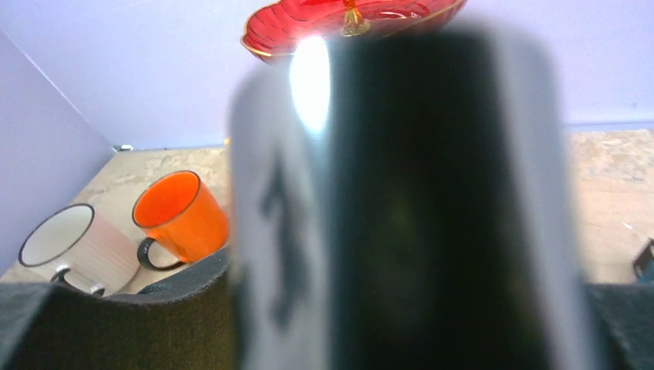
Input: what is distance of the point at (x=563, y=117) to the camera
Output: ~17 inches.
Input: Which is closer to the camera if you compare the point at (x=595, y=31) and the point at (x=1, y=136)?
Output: The point at (x=595, y=31).
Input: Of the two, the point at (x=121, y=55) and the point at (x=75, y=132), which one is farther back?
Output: The point at (x=75, y=132).
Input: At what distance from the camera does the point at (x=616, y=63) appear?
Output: ~15 inches.
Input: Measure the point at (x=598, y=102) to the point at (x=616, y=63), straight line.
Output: ~2 inches.
